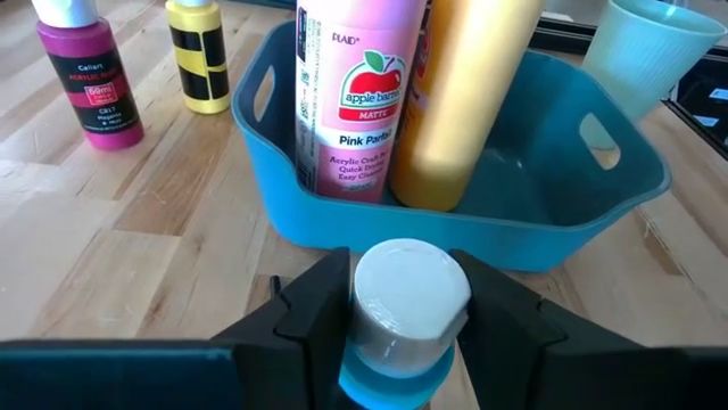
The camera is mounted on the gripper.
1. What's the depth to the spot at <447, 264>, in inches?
3.4 in.
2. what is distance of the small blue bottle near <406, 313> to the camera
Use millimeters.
76 mm.
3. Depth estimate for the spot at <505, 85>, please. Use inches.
7.1 in.
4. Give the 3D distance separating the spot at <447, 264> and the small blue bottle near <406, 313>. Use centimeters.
1.7 cm.
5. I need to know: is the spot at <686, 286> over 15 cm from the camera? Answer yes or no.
Yes.
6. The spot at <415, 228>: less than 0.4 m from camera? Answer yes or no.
Yes.
